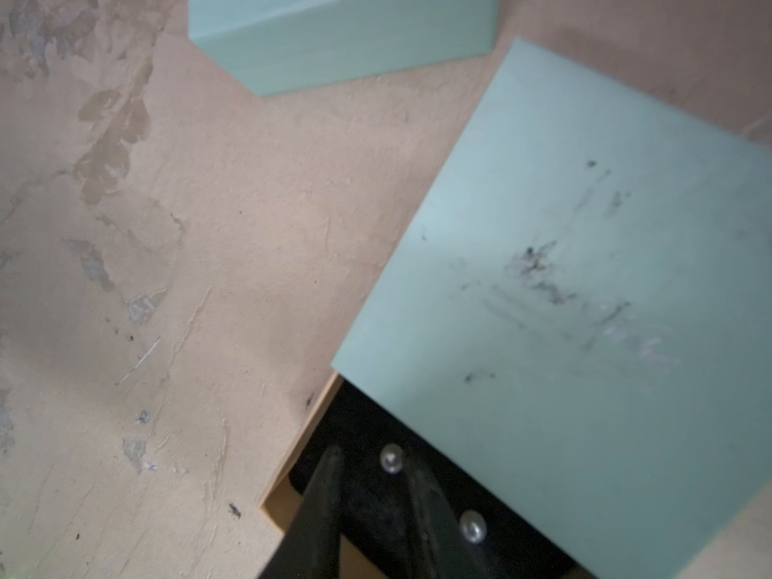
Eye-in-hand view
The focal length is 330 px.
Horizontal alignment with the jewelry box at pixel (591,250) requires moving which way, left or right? In this image, the jewelry box at pixel (591,250) sits on the gripper's right.
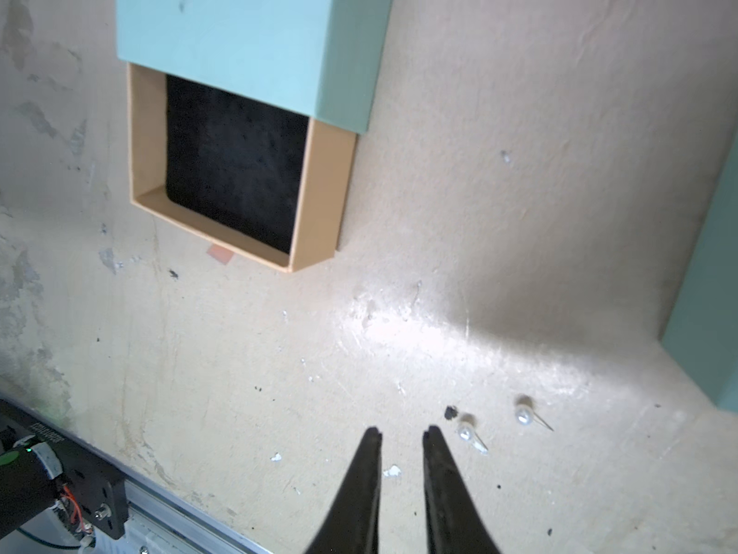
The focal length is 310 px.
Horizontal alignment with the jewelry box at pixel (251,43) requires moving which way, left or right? In this image, the jewelry box at pixel (251,43) sits on the gripper's left.
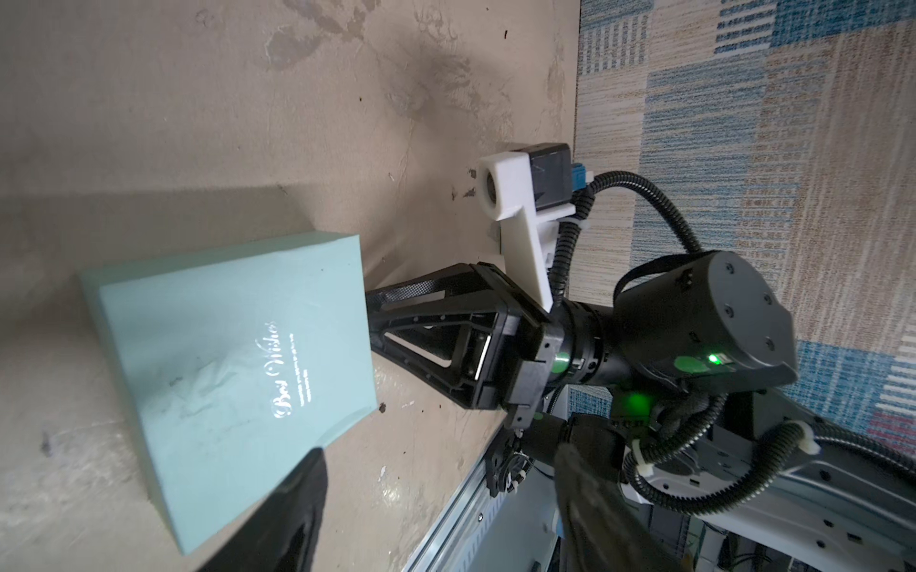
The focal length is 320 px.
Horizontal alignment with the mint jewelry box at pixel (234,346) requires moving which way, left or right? In this image, the mint jewelry box at pixel (234,346) sits on the gripper's left.
